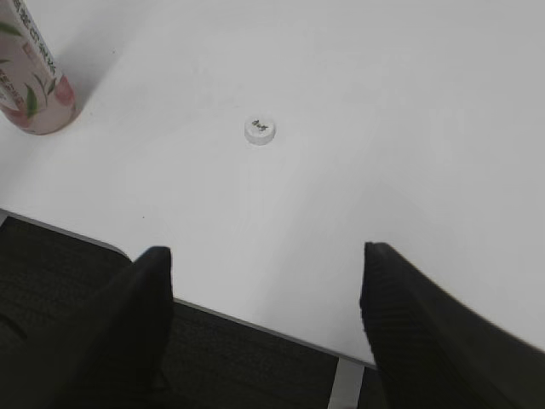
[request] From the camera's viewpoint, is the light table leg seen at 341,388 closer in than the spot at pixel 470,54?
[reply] no
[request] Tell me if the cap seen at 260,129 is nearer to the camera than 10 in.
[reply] no
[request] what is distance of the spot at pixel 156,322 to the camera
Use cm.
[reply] 10.3 cm
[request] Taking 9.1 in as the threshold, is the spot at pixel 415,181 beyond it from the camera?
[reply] yes
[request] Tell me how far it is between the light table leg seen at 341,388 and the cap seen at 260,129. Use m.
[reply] 0.849 m
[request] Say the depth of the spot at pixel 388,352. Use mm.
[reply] 101 mm
